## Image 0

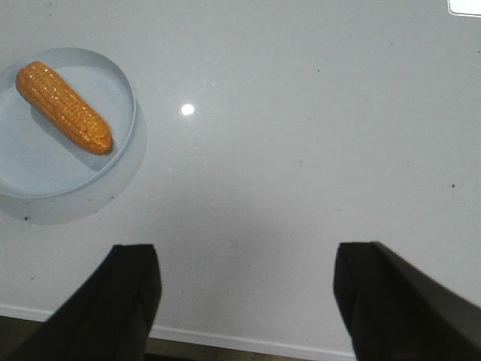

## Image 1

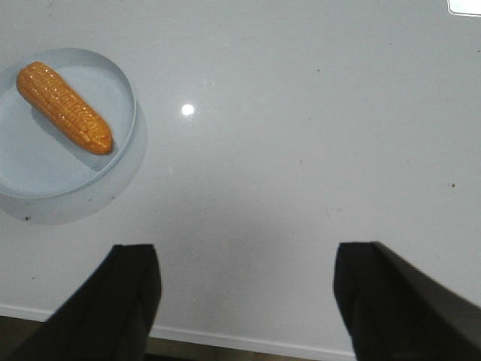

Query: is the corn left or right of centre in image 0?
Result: left
